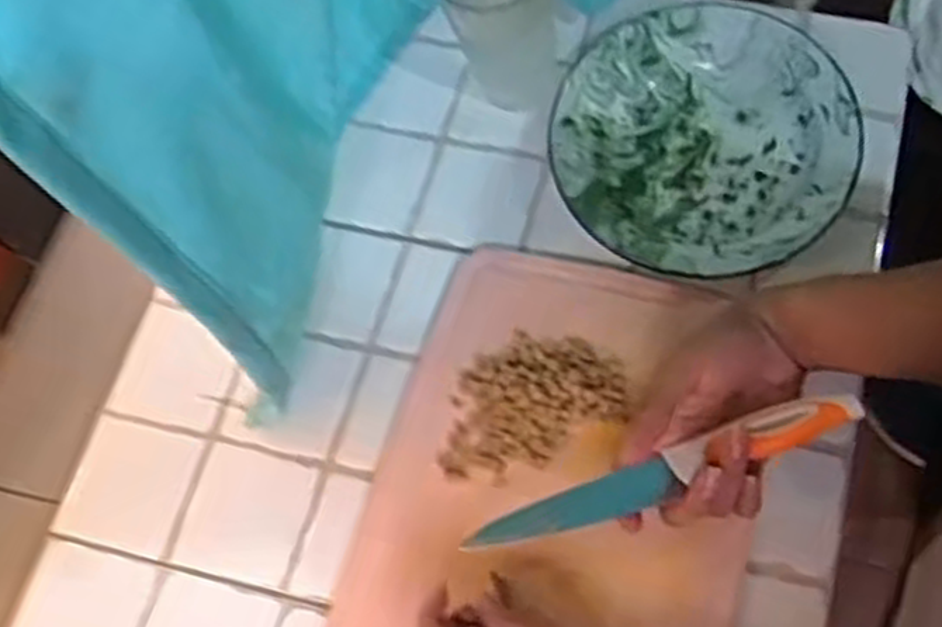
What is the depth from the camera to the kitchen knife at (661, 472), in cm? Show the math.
Edge pixels: (471, 549), (851, 395)
True span across the line of sight ~ 24.2 cm
Span in pixels = sqrt((851 - 471)**2 + (549 - 395)**2) = 410 px
Focal length ~ 1010 px
Depth = focal length * true span / span in pixels = 1010 * 24.2 / 410 = 59.6 cm
